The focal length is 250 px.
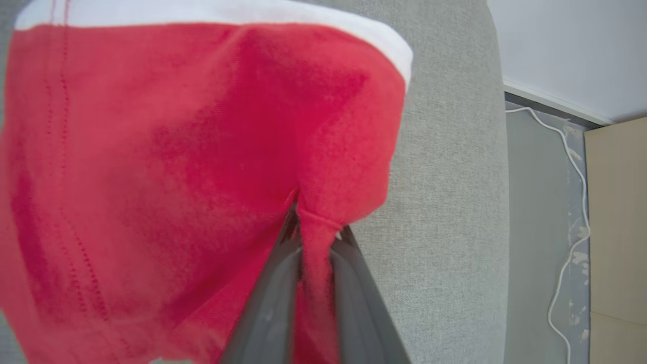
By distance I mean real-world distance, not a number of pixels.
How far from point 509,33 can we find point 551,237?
525mm

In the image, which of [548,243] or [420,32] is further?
[548,243]

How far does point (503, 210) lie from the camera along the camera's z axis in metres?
0.206

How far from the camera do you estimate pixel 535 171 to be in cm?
62.9

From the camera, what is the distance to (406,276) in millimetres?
170

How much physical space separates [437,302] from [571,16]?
1.651 ft

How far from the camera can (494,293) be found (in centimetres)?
19.3

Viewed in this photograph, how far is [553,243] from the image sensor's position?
61.8 cm

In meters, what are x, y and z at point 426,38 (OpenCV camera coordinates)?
(0.087, -0.120, 0.204)

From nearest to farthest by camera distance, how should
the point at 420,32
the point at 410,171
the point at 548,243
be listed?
1. the point at 410,171
2. the point at 420,32
3. the point at 548,243

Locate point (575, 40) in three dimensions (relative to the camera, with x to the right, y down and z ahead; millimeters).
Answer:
(446, -250, 409)

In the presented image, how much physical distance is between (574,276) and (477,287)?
0.727 m

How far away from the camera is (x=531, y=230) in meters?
0.601

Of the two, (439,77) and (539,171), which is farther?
(539,171)

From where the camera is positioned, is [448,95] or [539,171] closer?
[448,95]

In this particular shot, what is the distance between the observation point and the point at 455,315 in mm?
179

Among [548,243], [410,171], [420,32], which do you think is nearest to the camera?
[410,171]

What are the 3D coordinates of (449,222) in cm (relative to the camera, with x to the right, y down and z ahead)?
(9.5, 3.1, 18.6)

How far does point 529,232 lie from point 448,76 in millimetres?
607

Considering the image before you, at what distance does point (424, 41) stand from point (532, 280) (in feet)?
2.233

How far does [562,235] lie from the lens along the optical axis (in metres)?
0.629

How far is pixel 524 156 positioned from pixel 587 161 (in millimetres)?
253

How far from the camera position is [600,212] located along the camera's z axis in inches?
25.12
